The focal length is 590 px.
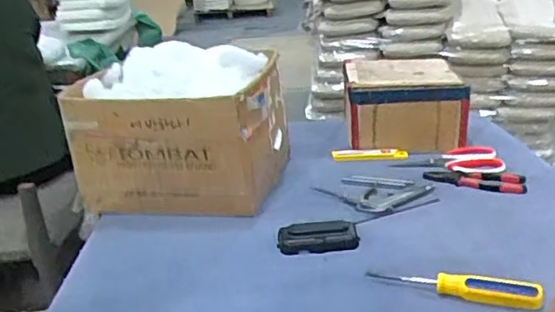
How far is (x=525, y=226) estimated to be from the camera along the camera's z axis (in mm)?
894

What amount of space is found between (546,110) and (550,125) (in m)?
0.079

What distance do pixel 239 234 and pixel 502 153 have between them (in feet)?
1.653

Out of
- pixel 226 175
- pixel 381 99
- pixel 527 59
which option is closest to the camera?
pixel 226 175

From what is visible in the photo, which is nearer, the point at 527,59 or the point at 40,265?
the point at 40,265

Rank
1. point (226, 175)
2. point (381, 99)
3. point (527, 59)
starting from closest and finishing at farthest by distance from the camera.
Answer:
point (226, 175) → point (381, 99) → point (527, 59)

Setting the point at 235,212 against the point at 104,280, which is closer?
the point at 104,280

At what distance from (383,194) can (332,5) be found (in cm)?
117.1

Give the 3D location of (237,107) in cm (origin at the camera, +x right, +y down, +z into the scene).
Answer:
(-5.5, -6.8, 82.0)

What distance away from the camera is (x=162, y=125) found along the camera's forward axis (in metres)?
0.849

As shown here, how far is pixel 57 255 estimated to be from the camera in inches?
67.19

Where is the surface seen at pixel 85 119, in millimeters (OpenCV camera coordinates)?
(-288, -55, 888)

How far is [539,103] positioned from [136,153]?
1526 mm

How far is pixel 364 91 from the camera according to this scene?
1.046 metres

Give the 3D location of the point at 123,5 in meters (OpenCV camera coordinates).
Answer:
(-0.712, -0.694, 2.740)

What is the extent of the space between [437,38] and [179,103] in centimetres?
130.3

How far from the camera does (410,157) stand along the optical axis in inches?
41.79

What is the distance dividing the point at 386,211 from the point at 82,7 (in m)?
2.111

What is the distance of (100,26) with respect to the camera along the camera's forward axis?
8.659 feet

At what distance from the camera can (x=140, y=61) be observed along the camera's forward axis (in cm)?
95.3

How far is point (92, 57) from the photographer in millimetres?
2295

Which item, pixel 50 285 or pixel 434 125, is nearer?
pixel 434 125

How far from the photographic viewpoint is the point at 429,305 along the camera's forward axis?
0.686 metres
